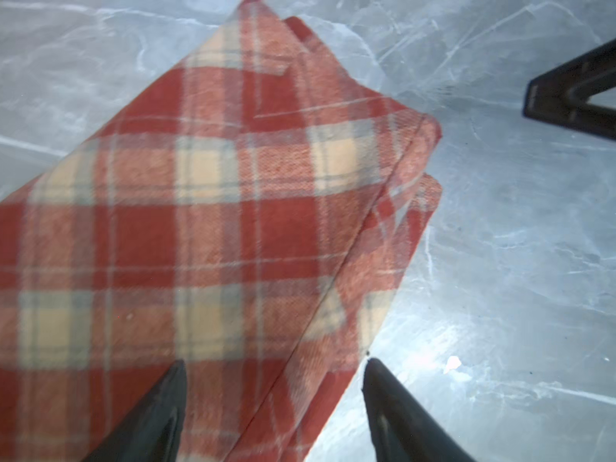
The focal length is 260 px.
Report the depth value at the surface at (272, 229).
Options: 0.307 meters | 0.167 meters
0.167 meters

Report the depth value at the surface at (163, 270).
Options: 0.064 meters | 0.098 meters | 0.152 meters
0.152 meters

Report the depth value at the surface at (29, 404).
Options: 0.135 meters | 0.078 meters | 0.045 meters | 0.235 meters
0.135 meters

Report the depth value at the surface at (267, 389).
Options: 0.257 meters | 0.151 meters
0.151 meters

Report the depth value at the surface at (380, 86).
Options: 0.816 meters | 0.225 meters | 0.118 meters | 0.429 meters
0.225 meters

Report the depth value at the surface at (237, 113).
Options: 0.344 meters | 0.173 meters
0.173 meters

